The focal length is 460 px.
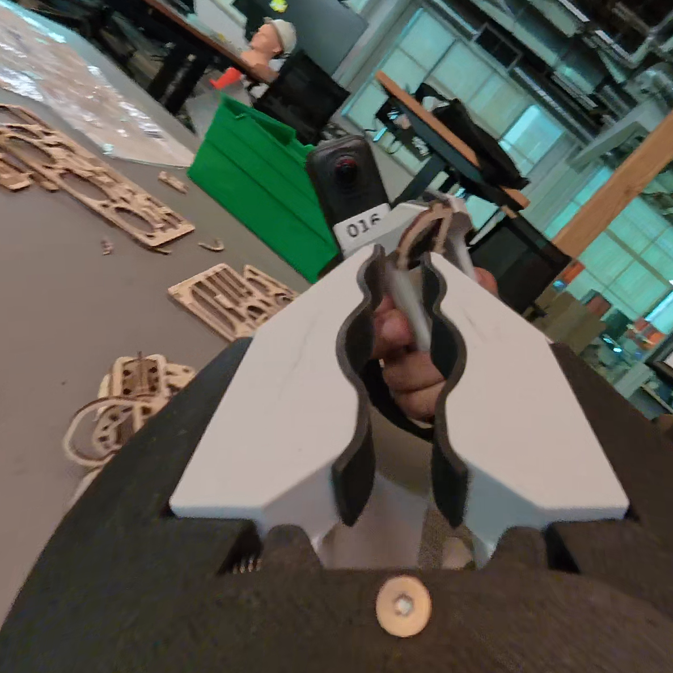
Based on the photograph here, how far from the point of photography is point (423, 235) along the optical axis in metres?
0.16

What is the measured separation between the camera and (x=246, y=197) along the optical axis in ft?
1.76

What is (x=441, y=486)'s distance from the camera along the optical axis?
79 mm

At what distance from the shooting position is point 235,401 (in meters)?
0.09

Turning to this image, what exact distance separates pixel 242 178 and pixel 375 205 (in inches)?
11.11

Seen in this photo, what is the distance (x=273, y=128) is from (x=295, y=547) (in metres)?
0.67

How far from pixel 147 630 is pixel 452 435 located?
0.04 meters

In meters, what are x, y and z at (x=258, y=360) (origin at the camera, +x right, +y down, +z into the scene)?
(-0.014, 0.004, 0.094)

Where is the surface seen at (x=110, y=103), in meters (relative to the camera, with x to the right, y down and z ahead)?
(-0.263, -0.285, 0.577)

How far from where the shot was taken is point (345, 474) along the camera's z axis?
7.3cm

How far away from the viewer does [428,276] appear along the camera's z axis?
12.1 cm

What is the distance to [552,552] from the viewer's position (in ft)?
0.20

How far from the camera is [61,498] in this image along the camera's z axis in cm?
19.9

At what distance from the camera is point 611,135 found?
405.8 centimetres

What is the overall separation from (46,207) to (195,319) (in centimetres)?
12.1

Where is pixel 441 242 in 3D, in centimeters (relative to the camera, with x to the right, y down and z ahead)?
(4.0, -3.5, 16.0)
